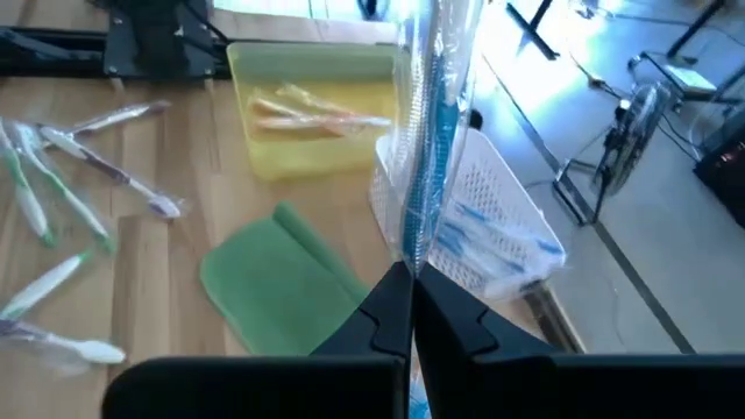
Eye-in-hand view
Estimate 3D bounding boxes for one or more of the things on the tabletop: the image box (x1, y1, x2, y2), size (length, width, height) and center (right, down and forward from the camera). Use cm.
- green white toothbrush: [15, 123, 115, 253], [17.4, 1.8, 1.5], [-30.2, -2.2, 36.9] cm

